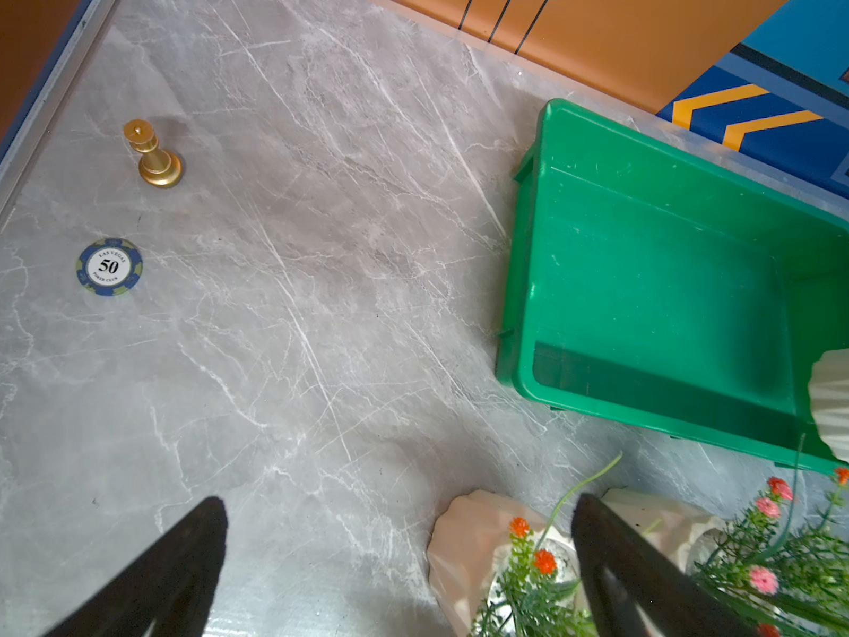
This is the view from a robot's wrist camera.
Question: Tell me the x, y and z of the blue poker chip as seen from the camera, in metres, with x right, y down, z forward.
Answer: (-0.211, -0.033, 0.259)

